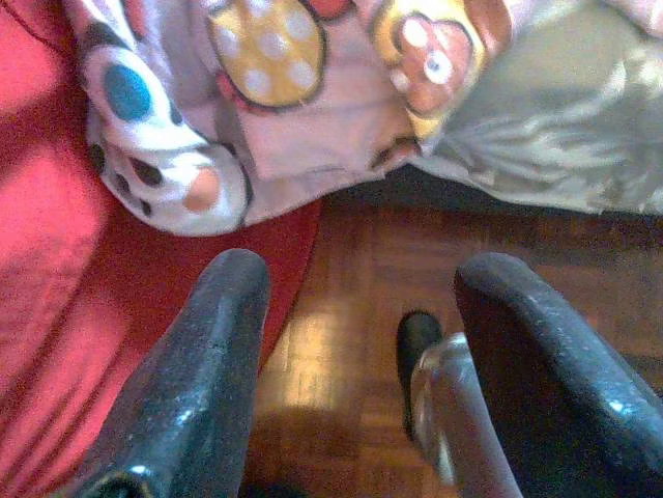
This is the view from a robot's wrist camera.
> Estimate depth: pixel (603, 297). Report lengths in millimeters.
623
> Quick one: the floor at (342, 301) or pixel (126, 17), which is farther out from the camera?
floor at (342, 301)
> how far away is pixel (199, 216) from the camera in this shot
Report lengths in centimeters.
27.8
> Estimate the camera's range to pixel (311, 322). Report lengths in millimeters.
660
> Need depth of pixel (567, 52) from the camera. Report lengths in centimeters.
25.7
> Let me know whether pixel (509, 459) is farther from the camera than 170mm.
No
